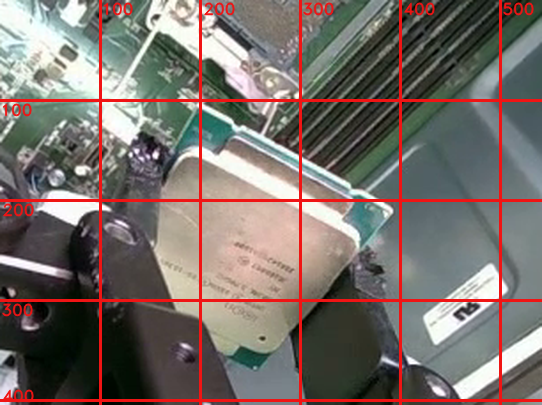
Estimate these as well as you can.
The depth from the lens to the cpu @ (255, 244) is 0.144 m.
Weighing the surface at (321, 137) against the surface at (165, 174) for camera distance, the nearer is the surface at (165, 174).
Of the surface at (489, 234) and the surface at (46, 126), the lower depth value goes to the surface at (489, 234).
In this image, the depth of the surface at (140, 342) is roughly 0.085 m.
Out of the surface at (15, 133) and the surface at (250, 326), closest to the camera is the surface at (250, 326).
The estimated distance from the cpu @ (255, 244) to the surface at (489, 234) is 0.133 m.
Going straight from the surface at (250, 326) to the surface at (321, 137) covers 0.178 m.
